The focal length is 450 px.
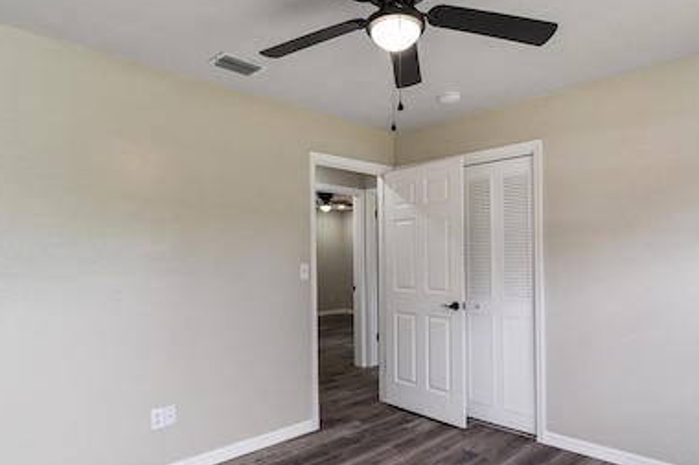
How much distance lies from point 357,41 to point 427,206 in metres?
1.68

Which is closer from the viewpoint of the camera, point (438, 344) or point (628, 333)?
point (628, 333)

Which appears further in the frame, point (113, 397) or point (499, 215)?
point (499, 215)

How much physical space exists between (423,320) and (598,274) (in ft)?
4.60

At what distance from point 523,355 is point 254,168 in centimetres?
246

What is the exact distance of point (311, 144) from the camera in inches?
144

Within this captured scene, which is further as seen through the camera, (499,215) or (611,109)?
(499,215)

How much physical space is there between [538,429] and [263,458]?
6.49 feet

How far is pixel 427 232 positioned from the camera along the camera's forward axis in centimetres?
380

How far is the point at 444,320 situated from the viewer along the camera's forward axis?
365cm

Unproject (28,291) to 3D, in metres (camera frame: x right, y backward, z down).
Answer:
(-1.65, -2.34, 0.31)

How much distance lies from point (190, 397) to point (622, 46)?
3328 mm

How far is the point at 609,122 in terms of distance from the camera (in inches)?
118

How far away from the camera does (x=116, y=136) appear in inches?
105

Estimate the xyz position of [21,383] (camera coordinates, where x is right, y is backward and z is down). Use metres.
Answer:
(-1.67, -2.29, 0.77)

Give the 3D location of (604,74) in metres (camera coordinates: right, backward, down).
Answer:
(1.65, -2.93, -1.01)

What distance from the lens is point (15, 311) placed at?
7.55 feet

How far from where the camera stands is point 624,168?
115 inches

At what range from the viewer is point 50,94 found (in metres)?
2.46

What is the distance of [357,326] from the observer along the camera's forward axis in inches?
217

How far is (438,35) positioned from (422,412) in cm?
291
